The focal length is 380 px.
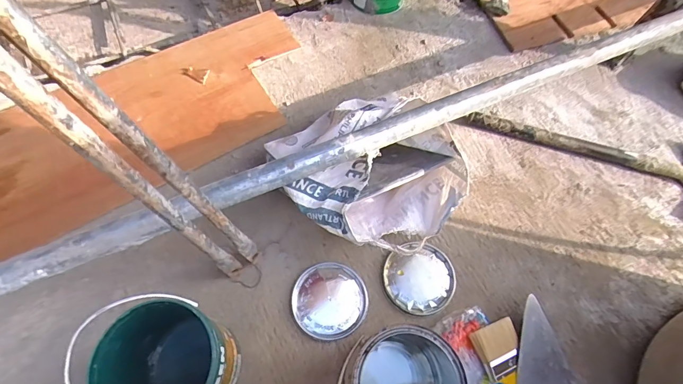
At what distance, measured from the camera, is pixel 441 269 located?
31.49 inches

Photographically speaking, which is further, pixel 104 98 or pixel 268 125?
pixel 268 125

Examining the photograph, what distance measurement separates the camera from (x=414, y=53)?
101.1 cm

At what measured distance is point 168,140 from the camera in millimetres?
897

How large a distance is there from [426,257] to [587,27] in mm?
732

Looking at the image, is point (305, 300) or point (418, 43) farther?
point (418, 43)

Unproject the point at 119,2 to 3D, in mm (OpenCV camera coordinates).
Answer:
(-728, -622, 1256)

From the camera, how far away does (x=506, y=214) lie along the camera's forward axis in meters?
0.866

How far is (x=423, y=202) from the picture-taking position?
0.835 metres

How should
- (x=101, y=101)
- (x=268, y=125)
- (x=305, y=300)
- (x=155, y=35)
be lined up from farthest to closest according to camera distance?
(x=155, y=35)
(x=268, y=125)
(x=305, y=300)
(x=101, y=101)

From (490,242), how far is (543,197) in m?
0.169

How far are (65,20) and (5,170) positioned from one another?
2.091 feet

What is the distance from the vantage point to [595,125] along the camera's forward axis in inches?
36.37

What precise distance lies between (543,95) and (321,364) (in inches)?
32.18

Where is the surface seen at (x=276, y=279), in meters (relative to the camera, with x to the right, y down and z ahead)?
(-0.133, 0.180, 0.787)

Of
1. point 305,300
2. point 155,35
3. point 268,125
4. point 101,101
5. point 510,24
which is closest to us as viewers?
point 101,101

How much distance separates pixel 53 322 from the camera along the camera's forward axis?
0.723m

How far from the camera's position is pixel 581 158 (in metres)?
0.894

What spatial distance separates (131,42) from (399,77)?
0.855m

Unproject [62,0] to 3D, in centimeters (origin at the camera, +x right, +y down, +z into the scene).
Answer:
(-91.3, -62.5, 125.2)

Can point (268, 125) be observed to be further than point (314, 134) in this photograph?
Yes

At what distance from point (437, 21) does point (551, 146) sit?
44.9 centimetres

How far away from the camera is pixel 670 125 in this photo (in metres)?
0.915
